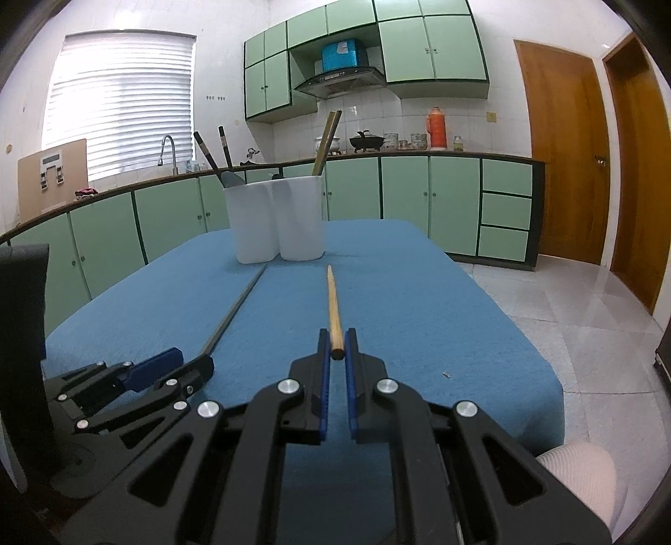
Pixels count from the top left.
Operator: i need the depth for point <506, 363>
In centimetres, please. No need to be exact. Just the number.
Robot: 15
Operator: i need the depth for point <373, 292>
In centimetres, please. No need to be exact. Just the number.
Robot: 27
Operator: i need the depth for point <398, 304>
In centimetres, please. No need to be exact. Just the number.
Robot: 24
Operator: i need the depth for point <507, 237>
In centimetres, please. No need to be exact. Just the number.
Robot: 147
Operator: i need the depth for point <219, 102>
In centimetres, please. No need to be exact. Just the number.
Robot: 193
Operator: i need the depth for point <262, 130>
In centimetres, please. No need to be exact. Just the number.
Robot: 250
